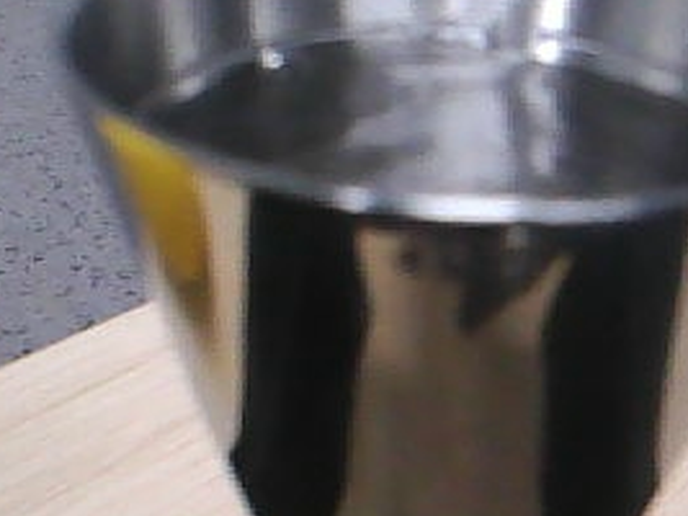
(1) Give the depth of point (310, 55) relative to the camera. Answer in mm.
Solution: 88 mm
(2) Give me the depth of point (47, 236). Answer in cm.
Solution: 32.0 cm
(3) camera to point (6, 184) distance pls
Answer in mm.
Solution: 345 mm
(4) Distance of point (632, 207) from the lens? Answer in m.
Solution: 0.057 m
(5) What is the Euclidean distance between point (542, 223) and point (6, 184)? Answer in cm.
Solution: 30.6 cm
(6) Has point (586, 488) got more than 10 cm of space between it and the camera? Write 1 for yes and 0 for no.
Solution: 0
